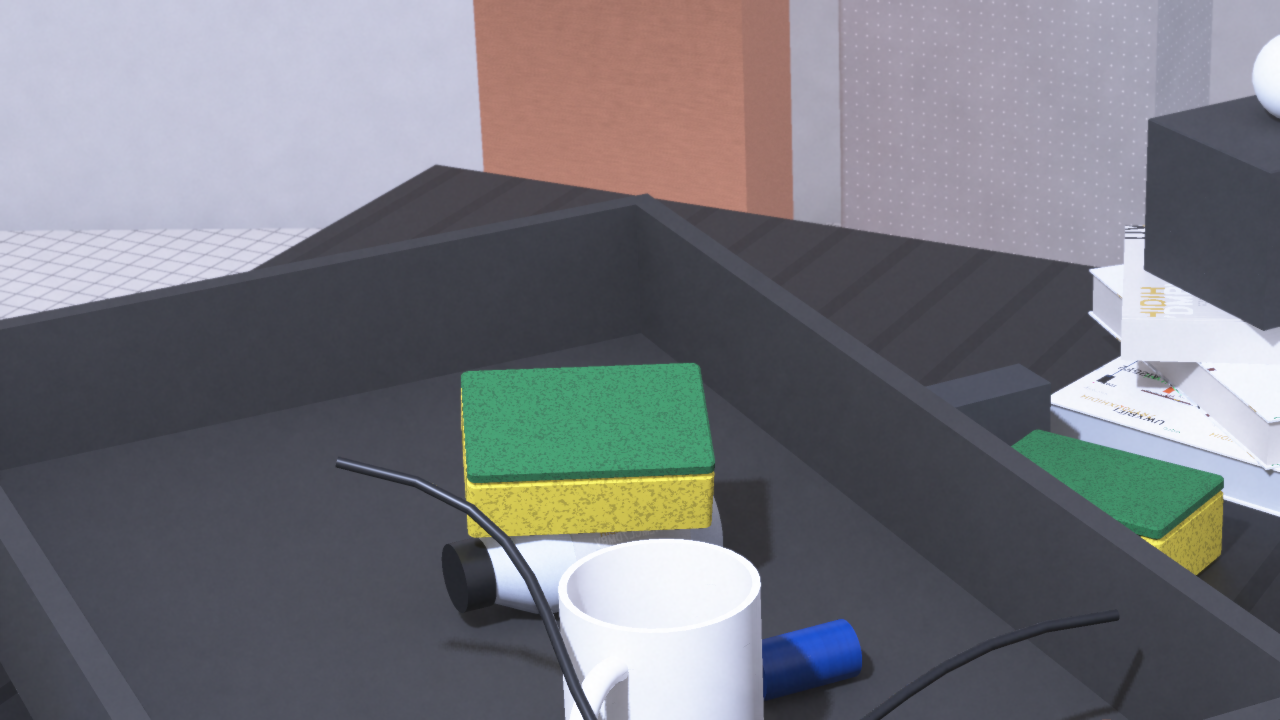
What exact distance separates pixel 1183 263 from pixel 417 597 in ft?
1.314

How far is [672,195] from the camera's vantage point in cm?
255.8

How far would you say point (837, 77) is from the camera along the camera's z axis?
11.985 feet

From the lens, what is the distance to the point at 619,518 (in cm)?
125.9

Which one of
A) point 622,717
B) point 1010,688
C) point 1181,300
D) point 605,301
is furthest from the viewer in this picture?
point 605,301

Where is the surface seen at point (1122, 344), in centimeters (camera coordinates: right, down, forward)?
(22.6, -0.7, 140.7)

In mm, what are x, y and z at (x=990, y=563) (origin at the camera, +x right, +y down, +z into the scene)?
(149, 86, 1272)

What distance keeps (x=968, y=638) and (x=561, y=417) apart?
194mm

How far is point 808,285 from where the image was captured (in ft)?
5.377

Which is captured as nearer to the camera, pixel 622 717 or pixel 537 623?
pixel 622 717

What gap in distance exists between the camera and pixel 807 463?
4.660ft

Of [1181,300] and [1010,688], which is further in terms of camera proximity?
[1181,300]

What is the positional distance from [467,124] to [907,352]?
87.11 inches

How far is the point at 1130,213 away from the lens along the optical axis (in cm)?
276.8

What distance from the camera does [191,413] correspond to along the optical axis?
1.483 m

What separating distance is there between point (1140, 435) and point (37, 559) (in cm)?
51.7

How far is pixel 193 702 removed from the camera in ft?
4.048
